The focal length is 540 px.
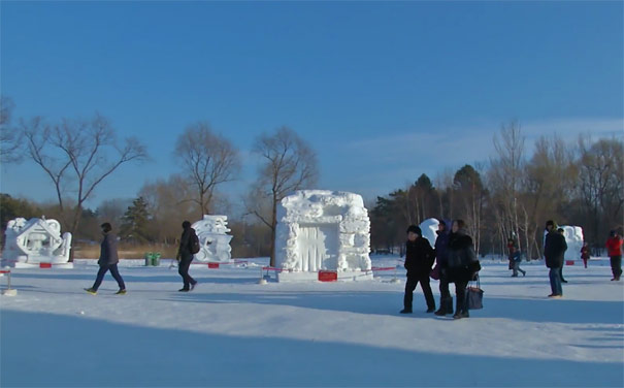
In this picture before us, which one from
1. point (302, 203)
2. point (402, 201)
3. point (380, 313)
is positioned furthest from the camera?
point (402, 201)

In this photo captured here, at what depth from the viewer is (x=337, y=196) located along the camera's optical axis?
1856 cm

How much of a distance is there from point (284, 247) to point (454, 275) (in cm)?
989

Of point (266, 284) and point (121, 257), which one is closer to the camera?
point (266, 284)

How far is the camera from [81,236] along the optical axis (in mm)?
70375

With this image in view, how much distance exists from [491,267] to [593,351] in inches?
824

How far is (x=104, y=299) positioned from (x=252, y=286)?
5227mm

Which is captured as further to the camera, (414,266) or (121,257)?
(121,257)

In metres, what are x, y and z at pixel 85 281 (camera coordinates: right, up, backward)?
(-6.98, -2.68, -16.64)

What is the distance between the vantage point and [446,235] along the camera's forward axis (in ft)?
30.5

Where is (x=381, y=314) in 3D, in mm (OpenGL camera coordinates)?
(1148, -1997, -8984)

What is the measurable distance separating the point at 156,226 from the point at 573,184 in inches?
1656

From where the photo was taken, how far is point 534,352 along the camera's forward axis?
634 centimetres

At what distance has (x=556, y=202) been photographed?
48156 millimetres

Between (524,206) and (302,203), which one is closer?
(302,203)

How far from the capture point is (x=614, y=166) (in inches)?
1954

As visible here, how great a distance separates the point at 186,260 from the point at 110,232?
5.78 feet

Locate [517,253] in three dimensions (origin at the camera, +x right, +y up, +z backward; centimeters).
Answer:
(728, -210, -1917)

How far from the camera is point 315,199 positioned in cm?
1844

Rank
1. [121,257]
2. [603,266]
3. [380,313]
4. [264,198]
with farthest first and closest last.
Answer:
[121,257] → [264,198] → [603,266] → [380,313]

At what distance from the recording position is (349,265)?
60.4ft

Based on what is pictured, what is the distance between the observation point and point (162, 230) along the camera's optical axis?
57.1 m

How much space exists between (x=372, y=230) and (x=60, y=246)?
41277mm
